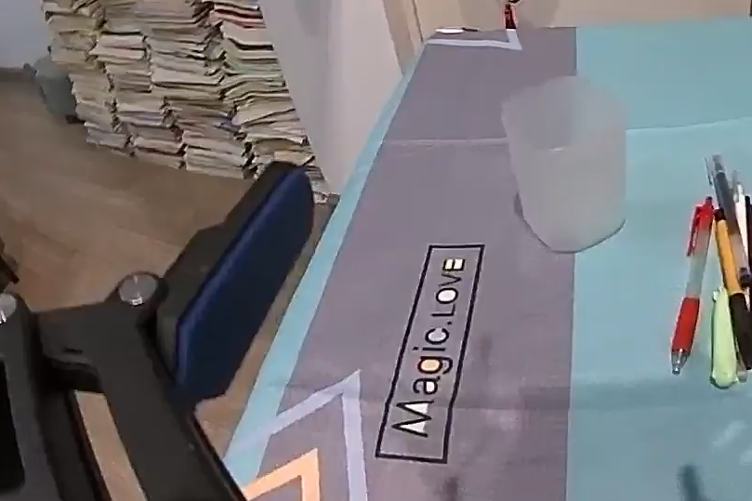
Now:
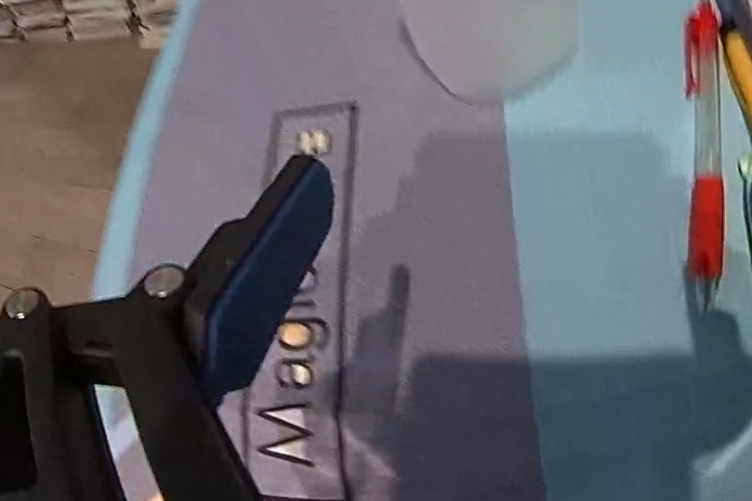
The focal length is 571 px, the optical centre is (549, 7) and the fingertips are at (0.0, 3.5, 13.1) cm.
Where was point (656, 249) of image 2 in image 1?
[654, 336]
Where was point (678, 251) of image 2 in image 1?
[666, 337]
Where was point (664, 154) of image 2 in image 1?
[667, 286]
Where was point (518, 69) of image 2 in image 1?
[585, 233]
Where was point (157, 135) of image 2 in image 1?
[338, 251]
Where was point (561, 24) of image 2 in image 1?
[614, 209]
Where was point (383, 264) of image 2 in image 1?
[489, 332]
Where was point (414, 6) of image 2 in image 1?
[527, 193]
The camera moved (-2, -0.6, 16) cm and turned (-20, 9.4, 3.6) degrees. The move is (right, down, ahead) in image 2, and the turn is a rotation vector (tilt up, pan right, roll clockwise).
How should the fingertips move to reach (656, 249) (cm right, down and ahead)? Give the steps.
In image 1: (654, 336)
Lens distortion: too large to triangulate
Depth ≈ 18.3 cm
Right of the camera ≈ 3.7 cm
Down from the camera ≈ 8.4 cm
Offset = (right, down, depth) − fingertips = (3.7, 8.4, 18.3) − (0.0, 3.5, 13.1) = (3.7, 4.9, 5.2) cm
Would the fingertips close on that exact spot? no
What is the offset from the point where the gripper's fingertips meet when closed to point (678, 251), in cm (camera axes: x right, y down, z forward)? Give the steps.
In image 1: (666, 337)
Lens distortion: too large to triangulate
Depth ≈ 18.2 cm
Right of the camera ≈ 4.5 cm
Down from the camera ≈ 8.5 cm
Offset = (right, down, depth) − fingertips = (4.5, 8.5, 18.2) − (0.0, 3.5, 13.1) = (4.5, 5.0, 5.1) cm
Would the fingertips close on that exact spot? no
